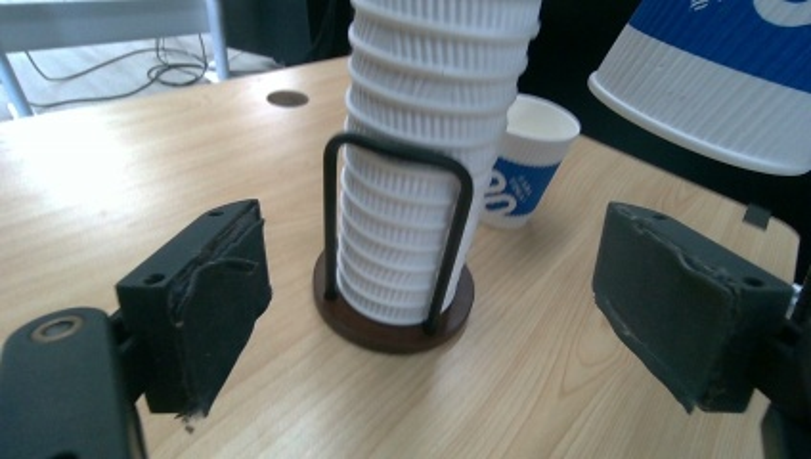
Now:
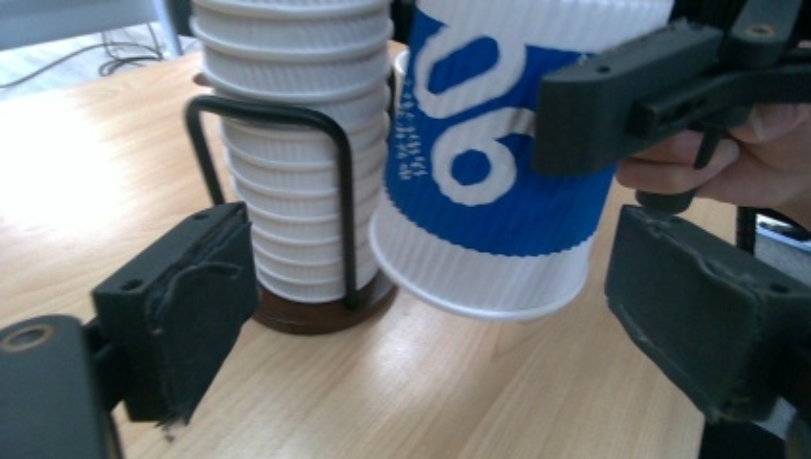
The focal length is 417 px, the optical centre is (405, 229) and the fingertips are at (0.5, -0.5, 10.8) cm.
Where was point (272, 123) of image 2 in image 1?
[407, 162]
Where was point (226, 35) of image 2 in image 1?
[390, 87]
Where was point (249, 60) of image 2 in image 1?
[404, 109]
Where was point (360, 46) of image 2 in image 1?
[498, 106]
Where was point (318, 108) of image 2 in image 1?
[452, 153]
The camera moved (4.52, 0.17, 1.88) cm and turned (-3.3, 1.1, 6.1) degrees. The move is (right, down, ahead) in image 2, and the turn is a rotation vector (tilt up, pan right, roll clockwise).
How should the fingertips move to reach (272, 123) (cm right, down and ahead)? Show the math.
In image 1: (407, 162)
Lens distortion: small
With the camera's turn undone = (407, 162) rotated by (3.3, -1.1, -6.1) degrees = (390, 138)
Disparity in x = 390 − 272 = 118 px
Pixels from centre = 390 − 405 = -15 px
Depth = (focal length × move right − pixels from centre × move ahead) ÷ disparity = (417 × 4.52 − (-15) × 1.88) ÷ 118 = (1884.84 − (-28.2)) ÷ 118 = 1913.04 ÷ 118 = 16.2 cm
Right of the camera = (x − centre x) × depth ÷ focal length = (272 − 405) × 16.2 ÷ 417 = -5.2 cm
Down from the camera = (y − centre y) × depth ÷ focal length = (123 − 229) × 16.2 ÷ 417 = -4.1 cm
Offset = (right, down, depth) − fingertips = (-5.2, -4.1, 16.2) − (0.5, -0.5, 10.8) = (-5.7, -3.6, 5.4) cm
Would the fingertips close on that exact spot? no
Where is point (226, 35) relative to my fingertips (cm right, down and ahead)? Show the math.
In image 1: (390, 87)
Lens distortion: small
With the camera's turn undone = (390, 87) rotated by (3.3, -1.1, -6.1) degrees = (365, 62)
Disparity in x = 365 − 226 = 139 px
Pixels from centre = 365 − 405 = -40 px
Depth = (focal length × move right − pixels from centre × move ahead) ÷ disparity = (417 × 4.52 − (-40) × 1.88) ÷ 139 = (1884.84 − (-75.2)) ÷ 139 = 1960.04 ÷ 139 = 14.1 cm
Right of the camera = (x − centre x) × depth ÷ focal length = (226 − 405) × 14.1 ÷ 417 = -6.1 cm
Down from the camera = (y − centre y) × depth ÷ focal length = (35 − 229) × 14.1 ÷ 417 = -6.6 cm
Offset = (right, down, depth) − fingertips = (-6.1, -6.6, 14.1) − (0.5, -0.5, 10.8) = (-6.6, -6.1, 3.3) cm
Would the fingertips close on that exact spot? no
